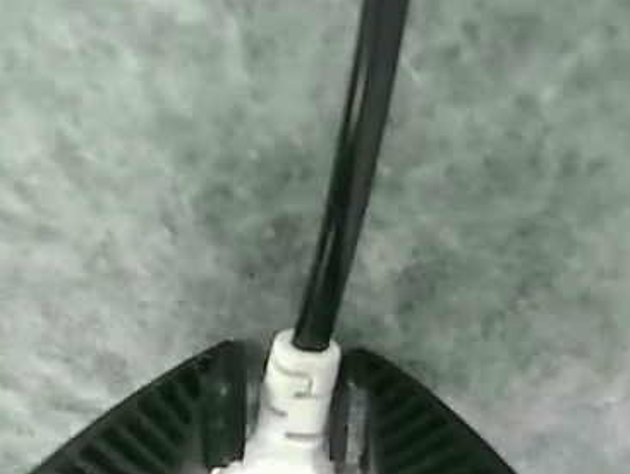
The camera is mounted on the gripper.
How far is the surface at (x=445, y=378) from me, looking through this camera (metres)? approx. 0.127 metres
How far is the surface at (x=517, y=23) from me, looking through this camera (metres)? approx. 0.104 metres
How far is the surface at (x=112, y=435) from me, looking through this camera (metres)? approx. 0.102 metres
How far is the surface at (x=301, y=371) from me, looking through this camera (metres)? approx. 0.115 metres
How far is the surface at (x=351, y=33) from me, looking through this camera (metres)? approx. 0.104 metres
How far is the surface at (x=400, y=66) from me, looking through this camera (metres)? approx. 0.106 metres
